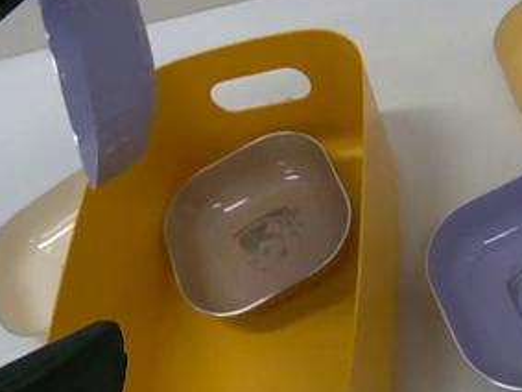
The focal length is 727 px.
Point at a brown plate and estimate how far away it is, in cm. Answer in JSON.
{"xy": [258, 218], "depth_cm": 58.6}
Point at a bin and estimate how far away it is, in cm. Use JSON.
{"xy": [368, 367], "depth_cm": 41.0}
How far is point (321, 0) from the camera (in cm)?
70.2
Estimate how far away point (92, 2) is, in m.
0.314
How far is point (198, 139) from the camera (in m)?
0.596
